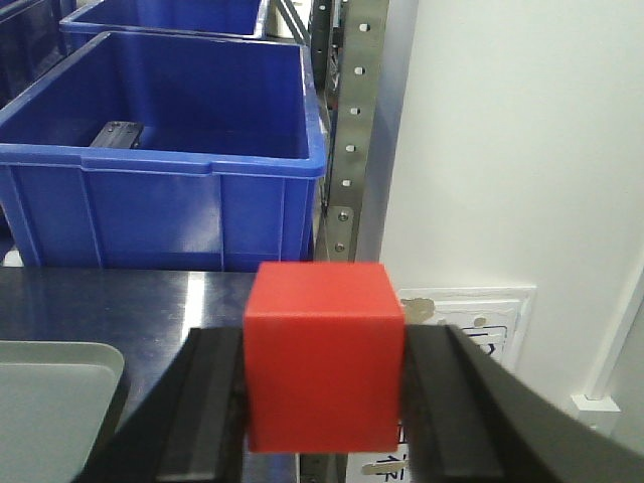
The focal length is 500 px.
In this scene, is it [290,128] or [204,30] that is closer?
[290,128]

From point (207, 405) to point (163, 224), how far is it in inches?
18.83

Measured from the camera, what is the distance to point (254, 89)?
907 millimetres

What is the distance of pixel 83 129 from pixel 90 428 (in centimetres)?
50.5

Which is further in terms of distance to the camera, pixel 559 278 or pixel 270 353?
pixel 559 278

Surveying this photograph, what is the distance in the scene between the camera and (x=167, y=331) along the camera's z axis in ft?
1.515

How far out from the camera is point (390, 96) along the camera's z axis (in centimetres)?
76.1

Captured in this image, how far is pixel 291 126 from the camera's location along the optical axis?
939mm

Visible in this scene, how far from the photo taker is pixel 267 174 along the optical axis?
1.625 ft

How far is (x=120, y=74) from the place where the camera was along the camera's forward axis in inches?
34.11

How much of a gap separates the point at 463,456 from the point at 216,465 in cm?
3.6

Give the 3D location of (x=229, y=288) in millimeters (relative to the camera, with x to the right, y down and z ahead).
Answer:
(-97, 66, 531)

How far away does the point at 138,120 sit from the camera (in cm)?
92.1

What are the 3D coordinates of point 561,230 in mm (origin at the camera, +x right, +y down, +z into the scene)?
(405, 7, 842)

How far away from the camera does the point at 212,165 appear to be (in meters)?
0.489

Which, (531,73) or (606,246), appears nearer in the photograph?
(531,73)

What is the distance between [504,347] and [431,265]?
0.793 feet

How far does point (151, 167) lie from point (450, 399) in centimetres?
44.6

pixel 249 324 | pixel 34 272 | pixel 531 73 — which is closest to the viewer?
pixel 249 324

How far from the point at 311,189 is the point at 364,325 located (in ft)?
1.435

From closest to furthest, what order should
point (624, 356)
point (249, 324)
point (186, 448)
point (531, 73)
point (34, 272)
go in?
point (186, 448) → point (249, 324) → point (34, 272) → point (531, 73) → point (624, 356)

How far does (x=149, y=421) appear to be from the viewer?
0.081 m

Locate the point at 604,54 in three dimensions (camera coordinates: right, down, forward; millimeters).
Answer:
(405, -247, 718)
